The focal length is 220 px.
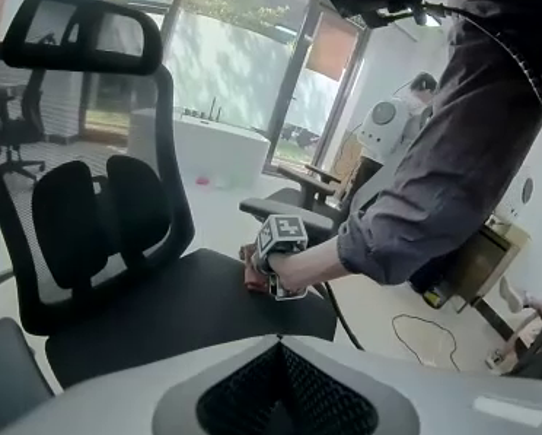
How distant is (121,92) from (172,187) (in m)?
0.272

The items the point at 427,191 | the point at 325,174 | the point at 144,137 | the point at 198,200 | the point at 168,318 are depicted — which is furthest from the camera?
the point at 198,200

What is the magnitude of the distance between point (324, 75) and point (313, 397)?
3511mm

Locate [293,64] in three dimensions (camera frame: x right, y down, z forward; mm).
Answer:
(286, -2039, 2638)

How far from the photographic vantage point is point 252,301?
0.503 meters

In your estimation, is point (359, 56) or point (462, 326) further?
point (359, 56)

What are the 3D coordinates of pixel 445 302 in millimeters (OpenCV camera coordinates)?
(1465, 705, 1478)

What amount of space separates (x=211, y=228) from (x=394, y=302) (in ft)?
4.735

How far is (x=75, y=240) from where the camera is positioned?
0.353m

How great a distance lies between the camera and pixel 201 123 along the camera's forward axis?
2.225 metres

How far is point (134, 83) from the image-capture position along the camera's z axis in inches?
18.13

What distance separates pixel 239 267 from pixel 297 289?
0.242m

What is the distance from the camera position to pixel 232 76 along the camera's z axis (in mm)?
2560

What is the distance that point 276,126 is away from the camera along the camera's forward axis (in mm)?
2981

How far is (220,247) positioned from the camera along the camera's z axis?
4.721 ft

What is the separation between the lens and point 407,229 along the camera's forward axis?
231 millimetres

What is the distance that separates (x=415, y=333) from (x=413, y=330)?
0.027 meters

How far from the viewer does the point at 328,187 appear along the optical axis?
80.4 cm

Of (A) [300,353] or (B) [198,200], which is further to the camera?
(B) [198,200]

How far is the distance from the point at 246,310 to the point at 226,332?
75 millimetres

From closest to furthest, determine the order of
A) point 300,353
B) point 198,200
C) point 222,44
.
point 300,353, point 198,200, point 222,44

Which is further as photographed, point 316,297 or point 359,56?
point 359,56

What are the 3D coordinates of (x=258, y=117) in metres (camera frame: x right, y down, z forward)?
(-0.173, -1.362, 2.886)
